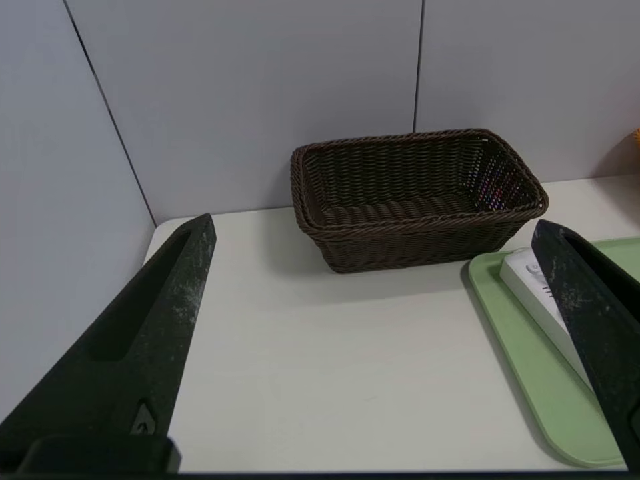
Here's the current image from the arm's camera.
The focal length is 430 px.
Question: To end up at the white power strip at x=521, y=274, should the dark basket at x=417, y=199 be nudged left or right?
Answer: Right.

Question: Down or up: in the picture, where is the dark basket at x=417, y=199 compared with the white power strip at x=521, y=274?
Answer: Up.

